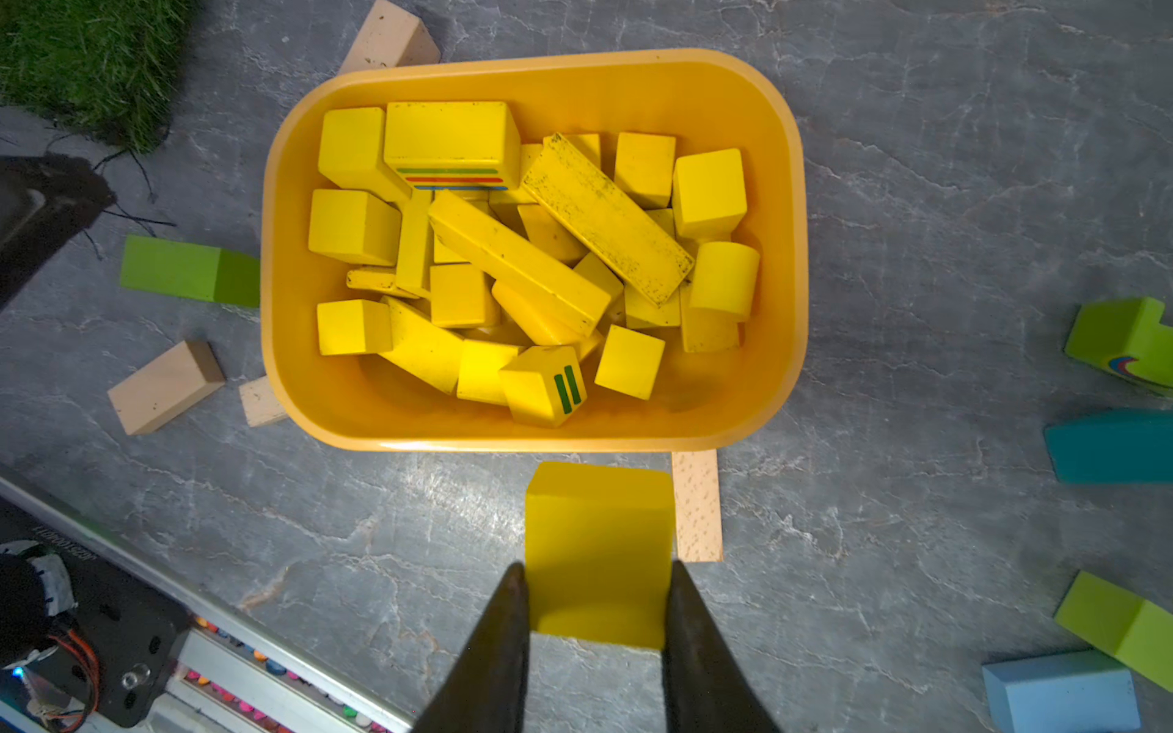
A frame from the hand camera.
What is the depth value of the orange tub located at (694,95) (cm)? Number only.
19.8
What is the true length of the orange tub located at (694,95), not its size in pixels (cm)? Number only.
24.6
